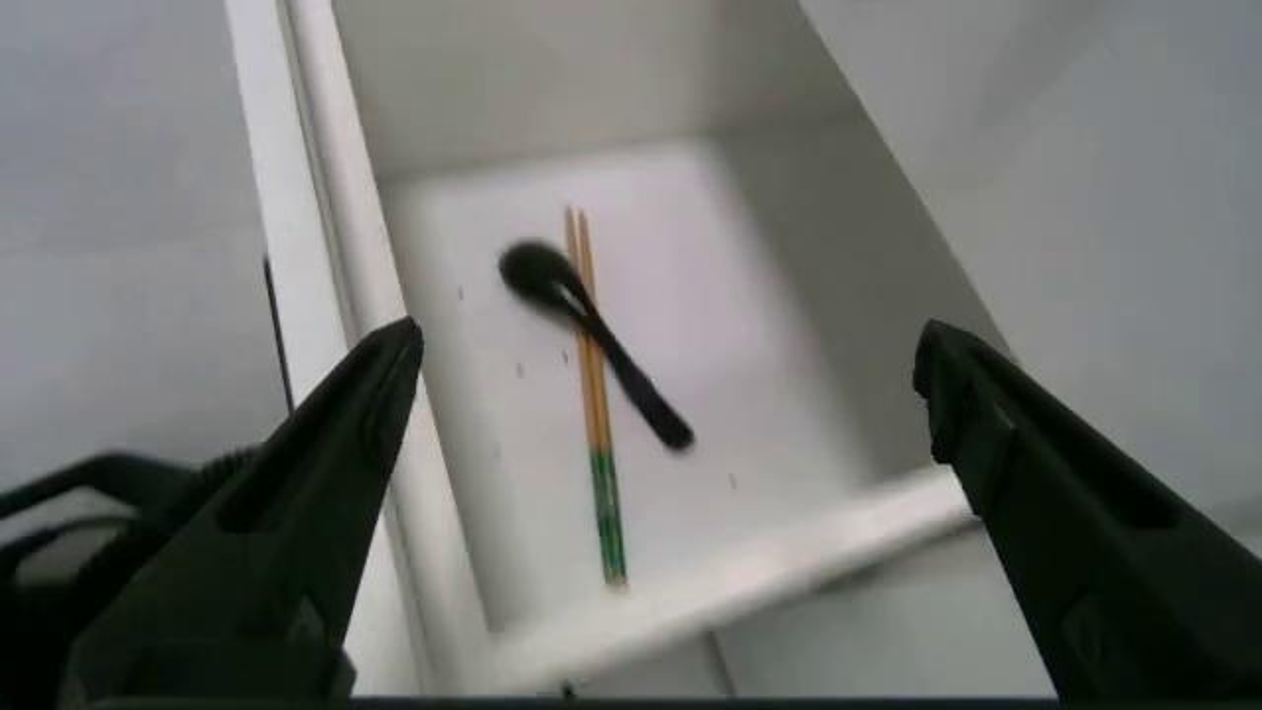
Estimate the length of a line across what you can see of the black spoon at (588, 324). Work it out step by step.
True size: about 15.3 cm
Opposite edges: (512, 246), (689, 426)
Size in the image = sqrt((689 - 512)^2 + (426 - 246)^2) = 252 px
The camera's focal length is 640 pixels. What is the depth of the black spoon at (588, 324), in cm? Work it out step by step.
Depth = focal length * true size / size in the image = 640 * 15.3 / 252 = 38.9 cm
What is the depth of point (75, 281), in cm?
74.5
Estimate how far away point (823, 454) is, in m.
0.38
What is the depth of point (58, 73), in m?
0.76
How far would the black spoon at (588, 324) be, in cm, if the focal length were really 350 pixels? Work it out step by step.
Depth = focal length * true size / size in the image = 350 * 15.3 / 252 = 21.2 cm
